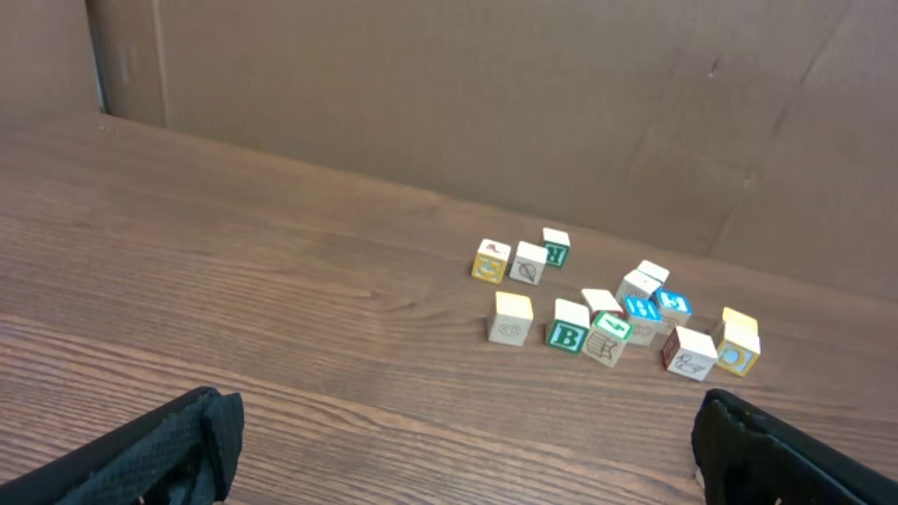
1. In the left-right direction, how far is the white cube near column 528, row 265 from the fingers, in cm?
7.7cm right.
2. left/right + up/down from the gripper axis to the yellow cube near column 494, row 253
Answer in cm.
4.3cm right / 12.5cm down.
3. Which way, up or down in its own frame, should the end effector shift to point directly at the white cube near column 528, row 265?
Down.
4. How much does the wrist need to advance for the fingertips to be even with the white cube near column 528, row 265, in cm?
33.8cm.
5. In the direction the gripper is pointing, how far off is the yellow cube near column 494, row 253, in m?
0.334m.
